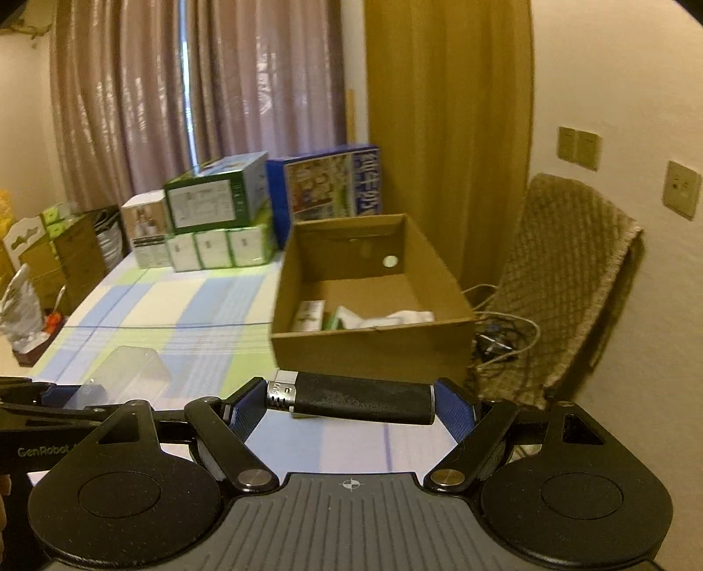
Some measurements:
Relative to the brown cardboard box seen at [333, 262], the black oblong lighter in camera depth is closer.
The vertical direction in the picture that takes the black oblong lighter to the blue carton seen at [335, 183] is up.
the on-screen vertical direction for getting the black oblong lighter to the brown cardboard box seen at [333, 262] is up
